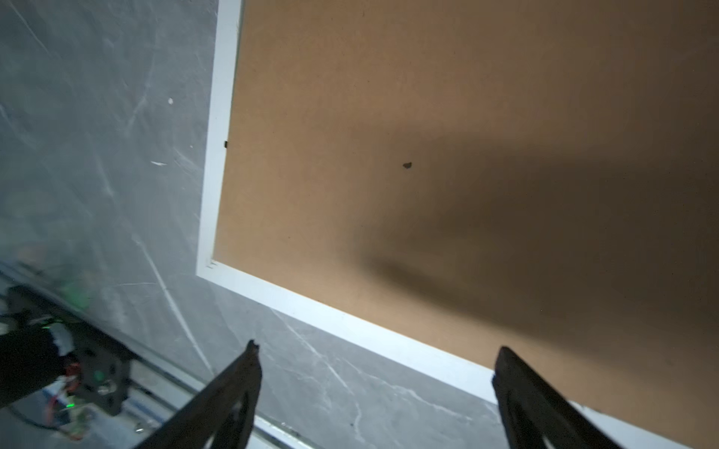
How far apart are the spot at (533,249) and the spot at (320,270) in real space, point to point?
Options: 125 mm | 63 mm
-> 125 mm
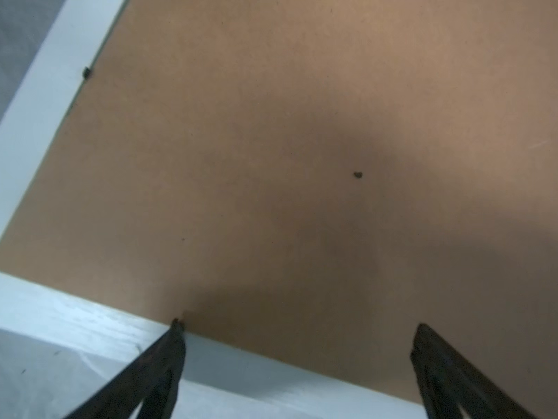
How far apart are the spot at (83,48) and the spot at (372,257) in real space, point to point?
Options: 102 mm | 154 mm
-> 154 mm
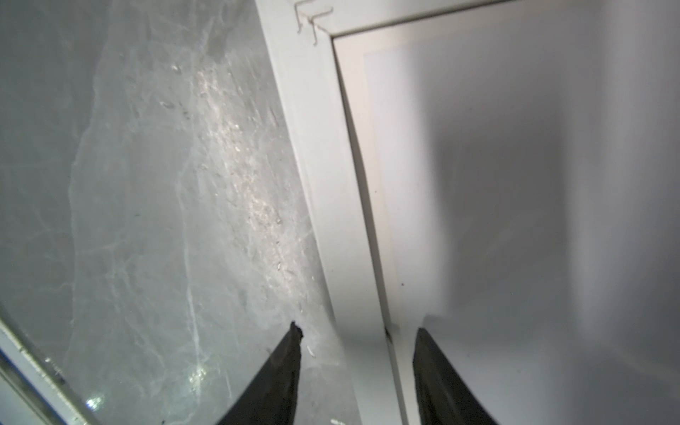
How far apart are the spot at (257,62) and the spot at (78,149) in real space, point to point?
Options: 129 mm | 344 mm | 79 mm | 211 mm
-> 79 mm
